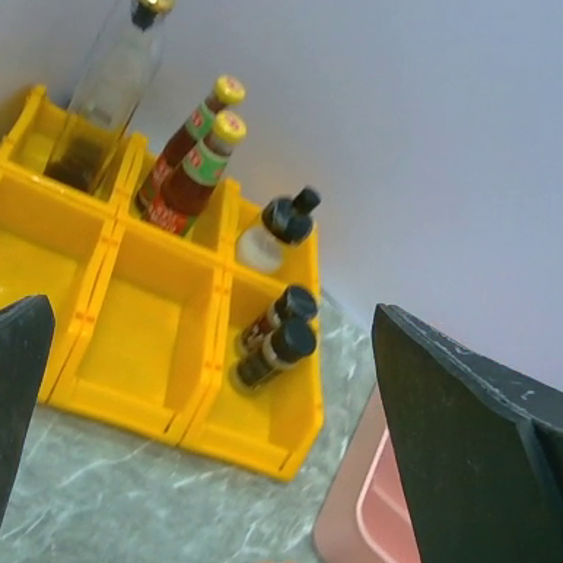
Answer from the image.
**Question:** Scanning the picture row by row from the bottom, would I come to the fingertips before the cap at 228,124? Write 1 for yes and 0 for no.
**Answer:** 1.

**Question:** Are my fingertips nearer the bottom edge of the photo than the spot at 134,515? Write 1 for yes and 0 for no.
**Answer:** 0.

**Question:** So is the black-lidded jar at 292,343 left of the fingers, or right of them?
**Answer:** Right.

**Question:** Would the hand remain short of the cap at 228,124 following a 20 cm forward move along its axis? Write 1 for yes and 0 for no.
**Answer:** 1

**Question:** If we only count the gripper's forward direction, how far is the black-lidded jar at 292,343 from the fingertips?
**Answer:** Approx. 19.2 cm.

